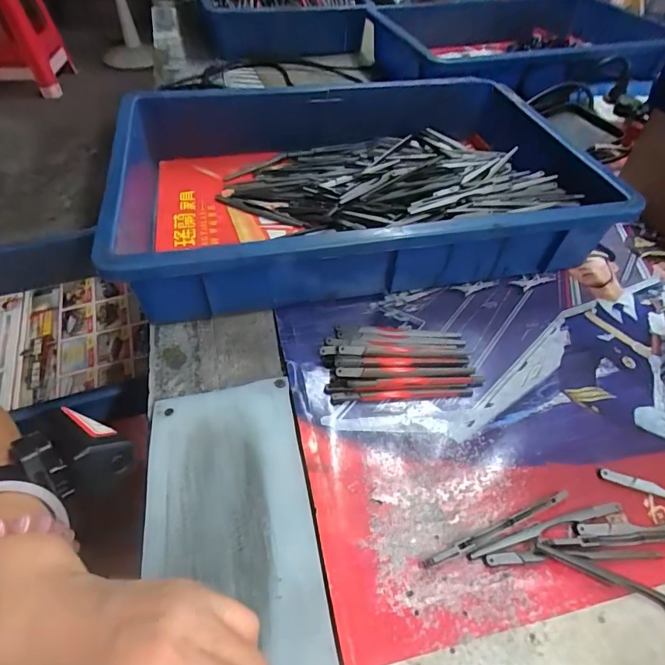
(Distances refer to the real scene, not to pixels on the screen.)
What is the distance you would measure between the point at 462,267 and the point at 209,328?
0.219 m

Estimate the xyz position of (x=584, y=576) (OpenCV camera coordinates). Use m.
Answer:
(0.141, 0.136, 0.245)

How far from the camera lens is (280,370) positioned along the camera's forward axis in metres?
0.330

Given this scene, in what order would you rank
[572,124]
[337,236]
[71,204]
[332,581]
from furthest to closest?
[71,204] > [572,124] > [337,236] > [332,581]

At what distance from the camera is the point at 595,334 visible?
36.9 centimetres

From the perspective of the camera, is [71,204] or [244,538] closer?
[244,538]

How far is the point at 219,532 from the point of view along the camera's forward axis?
0.249 m

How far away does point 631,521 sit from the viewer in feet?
0.872

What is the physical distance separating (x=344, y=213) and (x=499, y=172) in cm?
15.8

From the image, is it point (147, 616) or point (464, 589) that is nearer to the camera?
point (147, 616)

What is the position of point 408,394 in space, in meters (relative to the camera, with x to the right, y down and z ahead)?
(0.055, 0.045, 0.320)

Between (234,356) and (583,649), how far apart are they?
0.896ft

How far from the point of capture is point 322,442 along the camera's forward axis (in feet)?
0.955

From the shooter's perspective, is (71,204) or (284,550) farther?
(71,204)

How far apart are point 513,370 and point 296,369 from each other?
0.551 ft

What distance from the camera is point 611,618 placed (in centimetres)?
23.3

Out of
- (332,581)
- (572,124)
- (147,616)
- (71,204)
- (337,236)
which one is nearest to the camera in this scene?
(147,616)

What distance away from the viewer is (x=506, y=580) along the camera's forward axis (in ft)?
0.798

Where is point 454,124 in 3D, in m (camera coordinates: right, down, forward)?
(0.165, -0.283, 0.598)

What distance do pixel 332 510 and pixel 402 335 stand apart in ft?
0.480

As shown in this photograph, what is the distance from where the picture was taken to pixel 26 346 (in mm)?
571

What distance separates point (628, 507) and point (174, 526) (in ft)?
0.898

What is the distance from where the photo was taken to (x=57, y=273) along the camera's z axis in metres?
0.636
